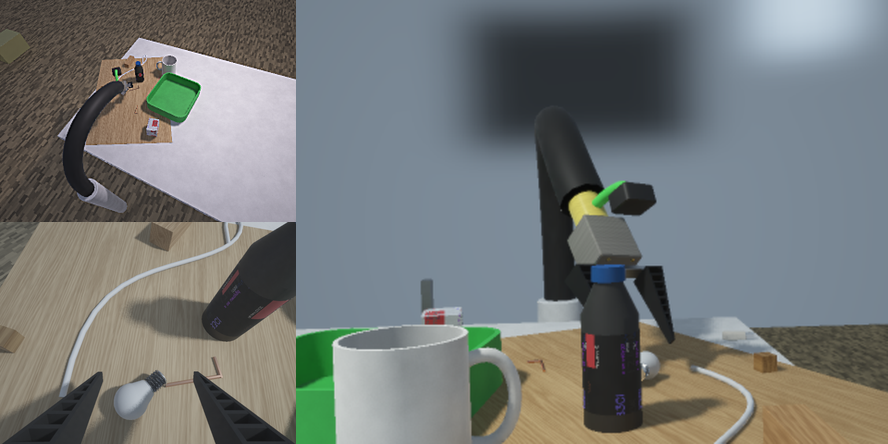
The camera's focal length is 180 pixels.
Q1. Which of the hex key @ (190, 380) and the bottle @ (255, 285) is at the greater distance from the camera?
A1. the hex key

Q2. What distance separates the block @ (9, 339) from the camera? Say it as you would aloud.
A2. seventeen centimetres

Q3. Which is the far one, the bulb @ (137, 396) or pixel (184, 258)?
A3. pixel (184, 258)

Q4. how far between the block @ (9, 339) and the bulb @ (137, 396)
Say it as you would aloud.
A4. thirteen centimetres

